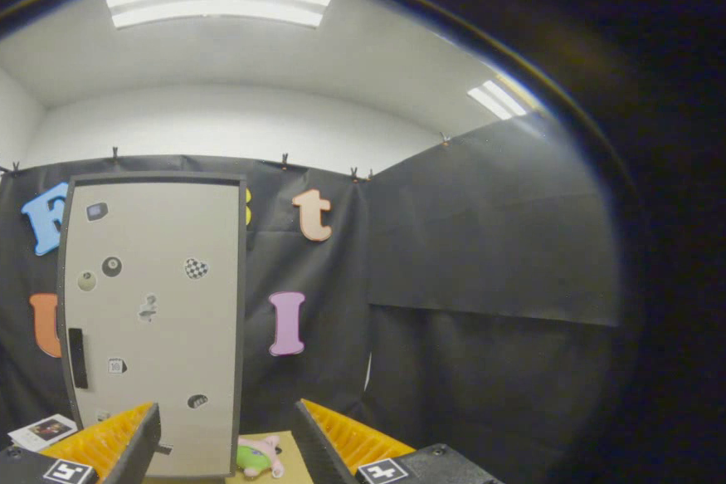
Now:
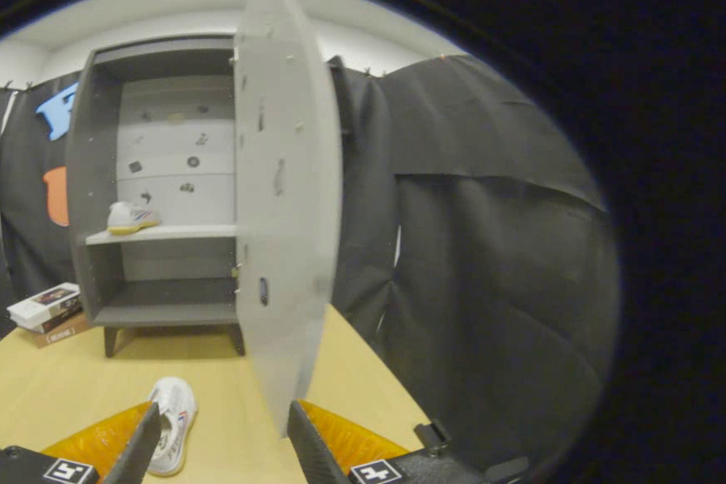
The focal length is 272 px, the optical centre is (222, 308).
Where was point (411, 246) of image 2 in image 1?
[380, 372]
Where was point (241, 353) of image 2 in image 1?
out of view
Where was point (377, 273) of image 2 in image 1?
[347, 398]
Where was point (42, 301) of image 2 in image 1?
[41, 434]
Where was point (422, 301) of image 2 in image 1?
[389, 419]
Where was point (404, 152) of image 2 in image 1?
[379, 278]
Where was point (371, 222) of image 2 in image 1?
[342, 352]
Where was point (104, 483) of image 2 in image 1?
on the gripper
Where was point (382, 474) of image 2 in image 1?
on the gripper
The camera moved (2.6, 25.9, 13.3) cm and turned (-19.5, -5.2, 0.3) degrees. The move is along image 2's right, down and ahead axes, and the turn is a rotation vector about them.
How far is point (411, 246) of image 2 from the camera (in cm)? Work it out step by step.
Match in image 1: (380, 372)
Lens distortion: too large to triangulate
Depth by eye ~ 91.2 cm
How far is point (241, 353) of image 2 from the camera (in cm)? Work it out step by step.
Match in image 1: out of view, so can't triangulate
Depth by eye ~ 66.9 cm
